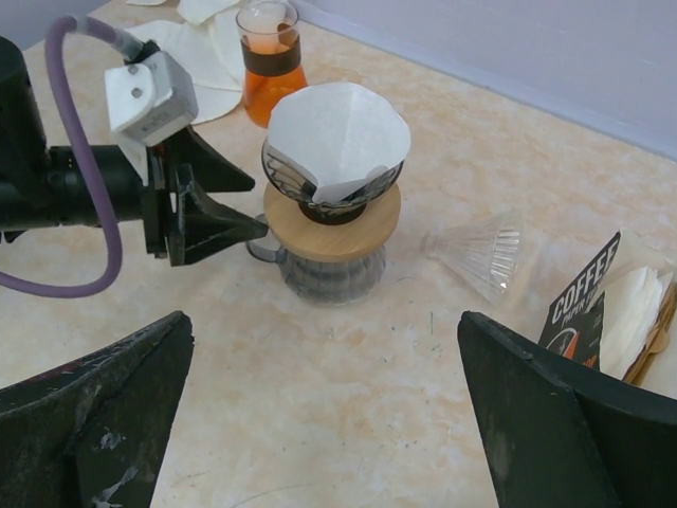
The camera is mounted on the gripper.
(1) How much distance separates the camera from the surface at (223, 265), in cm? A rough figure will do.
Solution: 49 centimeters
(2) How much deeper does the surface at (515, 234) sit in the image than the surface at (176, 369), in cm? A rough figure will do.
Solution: 35 centimeters
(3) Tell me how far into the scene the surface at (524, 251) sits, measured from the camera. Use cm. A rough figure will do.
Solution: 50 centimeters
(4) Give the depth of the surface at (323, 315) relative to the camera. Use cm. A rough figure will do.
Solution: 46 centimeters
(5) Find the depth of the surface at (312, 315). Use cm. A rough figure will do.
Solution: 46 centimeters
